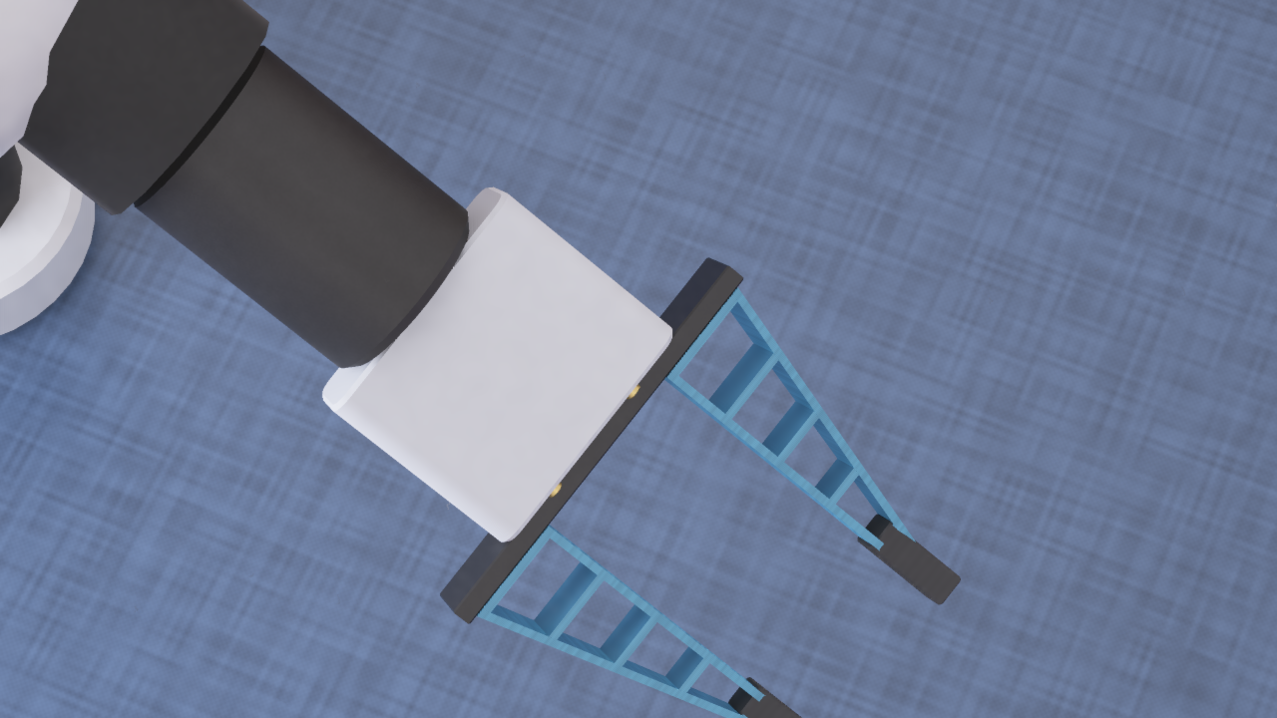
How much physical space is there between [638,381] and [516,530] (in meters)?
0.052

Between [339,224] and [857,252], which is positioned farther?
[857,252]

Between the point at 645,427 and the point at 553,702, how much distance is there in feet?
0.385

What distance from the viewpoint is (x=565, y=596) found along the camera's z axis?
886mm

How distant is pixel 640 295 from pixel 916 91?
14.5 cm

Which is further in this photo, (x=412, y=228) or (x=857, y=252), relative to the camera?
(x=857, y=252)

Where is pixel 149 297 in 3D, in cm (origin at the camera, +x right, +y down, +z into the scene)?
(-19.3, -2.4, 126.3)

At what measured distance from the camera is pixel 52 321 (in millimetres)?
1259

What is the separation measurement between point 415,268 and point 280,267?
3.5cm

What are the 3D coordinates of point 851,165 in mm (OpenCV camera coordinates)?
(86, -78, 1287)

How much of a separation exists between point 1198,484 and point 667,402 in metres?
0.206

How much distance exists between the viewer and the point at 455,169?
1288mm

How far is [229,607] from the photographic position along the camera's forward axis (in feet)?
3.955

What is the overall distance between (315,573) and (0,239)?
0.179m

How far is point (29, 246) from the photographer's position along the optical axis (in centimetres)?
123.4

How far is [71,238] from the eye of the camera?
124.4 centimetres

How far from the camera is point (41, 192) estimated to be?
1244 millimetres

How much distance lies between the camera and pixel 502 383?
85.6 centimetres

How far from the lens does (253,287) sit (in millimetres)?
841

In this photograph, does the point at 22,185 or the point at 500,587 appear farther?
the point at 22,185

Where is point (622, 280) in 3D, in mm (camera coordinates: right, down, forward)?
(-7, -31, 1265)
